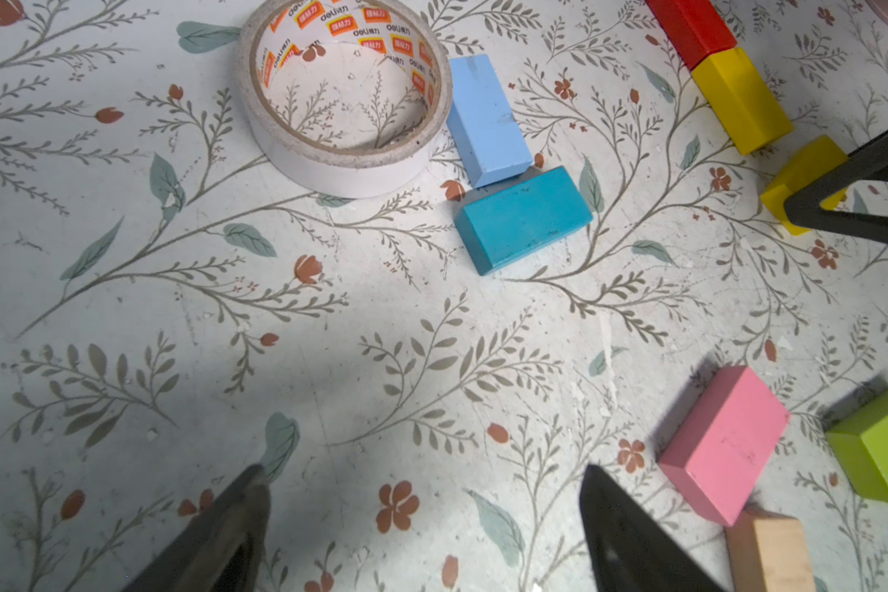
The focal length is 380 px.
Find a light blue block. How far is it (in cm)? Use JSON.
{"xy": [489, 118], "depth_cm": 18.6}
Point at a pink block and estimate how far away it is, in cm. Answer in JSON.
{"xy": [721, 441], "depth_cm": 16.3}
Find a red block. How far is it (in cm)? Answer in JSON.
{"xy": [688, 18], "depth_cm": 24.0}
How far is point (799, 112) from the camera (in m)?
0.261
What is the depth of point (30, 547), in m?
0.119
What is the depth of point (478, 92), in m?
0.189
